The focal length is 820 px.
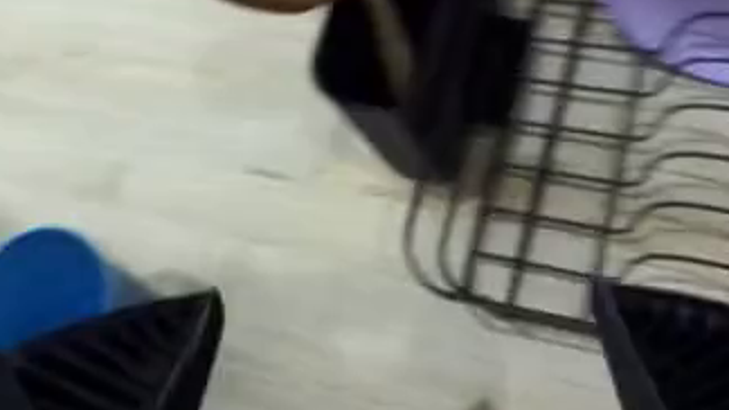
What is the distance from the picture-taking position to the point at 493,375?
17.32 inches

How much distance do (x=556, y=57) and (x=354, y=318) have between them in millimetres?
199

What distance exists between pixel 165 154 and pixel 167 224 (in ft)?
0.159

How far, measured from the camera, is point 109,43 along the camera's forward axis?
0.577 meters

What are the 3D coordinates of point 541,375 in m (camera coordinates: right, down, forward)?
(0.094, 0.091, 0.434)

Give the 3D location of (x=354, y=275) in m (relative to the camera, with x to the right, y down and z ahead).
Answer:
(-0.006, 0.041, 0.478)

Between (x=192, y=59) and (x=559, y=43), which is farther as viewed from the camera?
(x=192, y=59)

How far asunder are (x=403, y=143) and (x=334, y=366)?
142 millimetres

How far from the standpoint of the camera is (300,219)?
0.498 m

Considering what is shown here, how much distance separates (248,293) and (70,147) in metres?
0.168

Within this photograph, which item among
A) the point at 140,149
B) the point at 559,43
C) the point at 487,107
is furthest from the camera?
the point at 140,149

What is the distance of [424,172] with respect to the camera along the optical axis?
1.430 ft

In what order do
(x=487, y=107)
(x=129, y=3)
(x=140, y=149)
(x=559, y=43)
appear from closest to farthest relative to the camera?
(x=487, y=107), (x=559, y=43), (x=140, y=149), (x=129, y=3)

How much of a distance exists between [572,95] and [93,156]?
0.308m

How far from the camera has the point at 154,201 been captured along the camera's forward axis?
1.723 ft

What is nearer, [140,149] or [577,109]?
[577,109]

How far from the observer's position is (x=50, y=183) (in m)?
0.547

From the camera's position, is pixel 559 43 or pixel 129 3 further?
pixel 129 3

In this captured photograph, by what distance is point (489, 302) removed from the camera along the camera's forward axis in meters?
0.448

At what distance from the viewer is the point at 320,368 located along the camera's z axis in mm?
463

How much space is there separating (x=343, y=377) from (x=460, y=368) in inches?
2.59

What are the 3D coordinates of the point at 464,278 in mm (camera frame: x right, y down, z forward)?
(57, 42, 464)

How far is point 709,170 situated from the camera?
452mm
